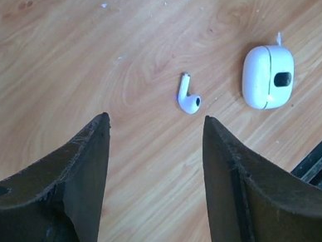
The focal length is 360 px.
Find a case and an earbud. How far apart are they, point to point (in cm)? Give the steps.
Case: pixel (268, 76), depth ≈ 29.2 cm
Earbud: pixel (187, 102), depth ≈ 28.6 cm
Gap across the image ≈ 7.0 cm
Depth gap = 29.2 - 28.6 = 0.6 cm
Distance = √(gap across the image² + depth gap²) = √(7.0² + 0.6²) = 7.0 cm
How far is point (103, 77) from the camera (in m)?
0.268
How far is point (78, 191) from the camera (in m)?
0.086
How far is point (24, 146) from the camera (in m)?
0.256
